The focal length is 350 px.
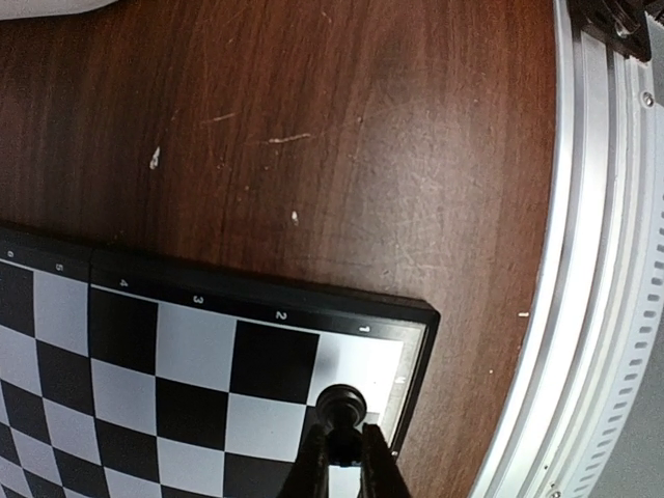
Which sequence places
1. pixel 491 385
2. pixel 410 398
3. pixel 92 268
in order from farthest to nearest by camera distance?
1. pixel 491 385
2. pixel 410 398
3. pixel 92 268

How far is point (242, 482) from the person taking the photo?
0.134 meters

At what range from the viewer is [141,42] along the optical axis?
11.6cm

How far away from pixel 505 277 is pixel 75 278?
18.9cm

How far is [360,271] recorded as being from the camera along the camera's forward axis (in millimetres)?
143

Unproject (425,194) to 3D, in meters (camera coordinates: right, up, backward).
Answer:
(0.035, 0.027, -0.142)

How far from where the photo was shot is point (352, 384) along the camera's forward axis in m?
0.132

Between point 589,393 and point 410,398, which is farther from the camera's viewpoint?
point 589,393

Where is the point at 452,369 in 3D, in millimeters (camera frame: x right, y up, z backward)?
(53, -53, -156)

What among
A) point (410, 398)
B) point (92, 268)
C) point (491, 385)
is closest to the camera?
point (92, 268)

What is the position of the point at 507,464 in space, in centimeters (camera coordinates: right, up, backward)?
(10.1, -12.5, -17.2)

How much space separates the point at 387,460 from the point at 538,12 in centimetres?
21.3

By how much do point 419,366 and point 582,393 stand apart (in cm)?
12.8

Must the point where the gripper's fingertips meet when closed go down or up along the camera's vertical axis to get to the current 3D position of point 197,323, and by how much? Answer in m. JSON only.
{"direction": "up", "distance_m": 0.029}

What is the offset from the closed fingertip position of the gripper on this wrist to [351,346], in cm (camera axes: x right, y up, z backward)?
(0.2, 2.0, -3.7)

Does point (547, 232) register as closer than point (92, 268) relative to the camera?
No

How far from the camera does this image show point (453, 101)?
5.41 inches

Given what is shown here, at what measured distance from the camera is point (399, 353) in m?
0.133

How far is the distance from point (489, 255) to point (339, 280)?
69 mm

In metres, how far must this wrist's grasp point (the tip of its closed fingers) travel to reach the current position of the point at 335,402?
0.015

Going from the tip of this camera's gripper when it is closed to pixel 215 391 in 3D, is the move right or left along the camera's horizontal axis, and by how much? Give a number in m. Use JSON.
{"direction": "left", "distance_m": 0.051}

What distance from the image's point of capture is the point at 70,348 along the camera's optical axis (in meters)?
0.116

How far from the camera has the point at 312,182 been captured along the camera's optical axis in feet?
0.444

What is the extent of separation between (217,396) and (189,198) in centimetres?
8.0

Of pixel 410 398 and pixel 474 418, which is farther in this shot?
pixel 474 418

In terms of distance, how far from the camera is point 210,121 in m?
0.127

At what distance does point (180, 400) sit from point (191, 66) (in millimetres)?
138
